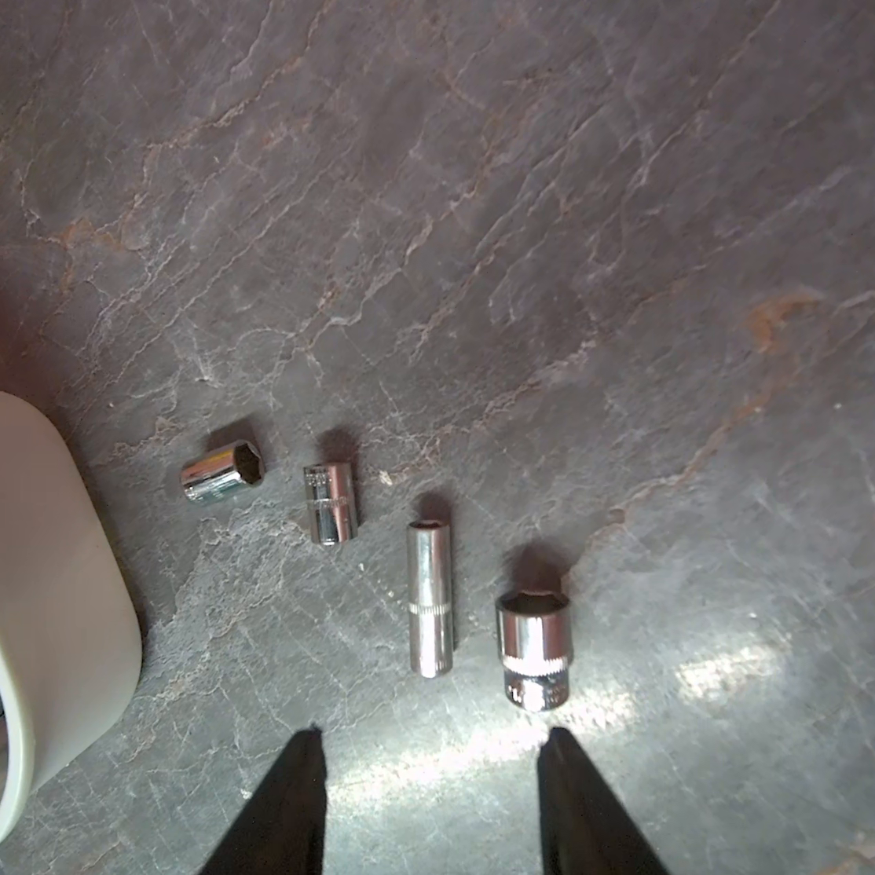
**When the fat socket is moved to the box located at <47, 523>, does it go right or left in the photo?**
left

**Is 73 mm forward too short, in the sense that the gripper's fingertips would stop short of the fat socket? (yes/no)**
no

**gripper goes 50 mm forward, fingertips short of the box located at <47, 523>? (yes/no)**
yes

